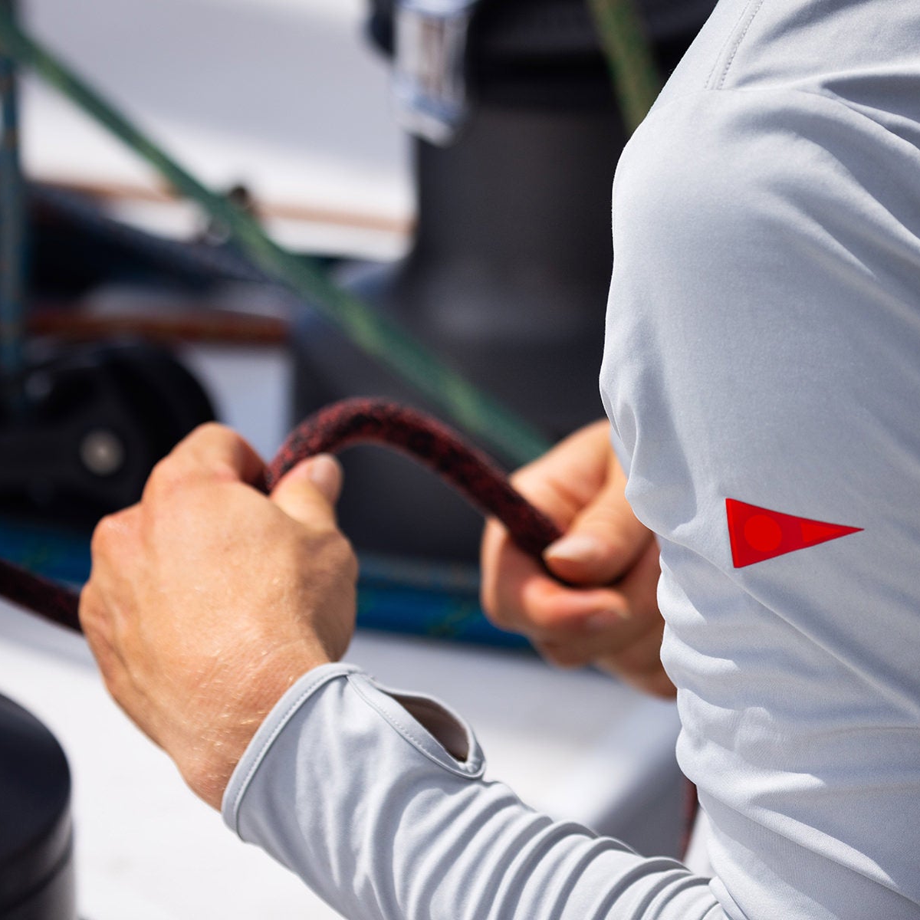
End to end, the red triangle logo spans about 1.6 in.
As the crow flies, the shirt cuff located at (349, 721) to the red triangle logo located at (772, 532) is 7.0 in.
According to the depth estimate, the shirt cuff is 36.0 in from the camera.
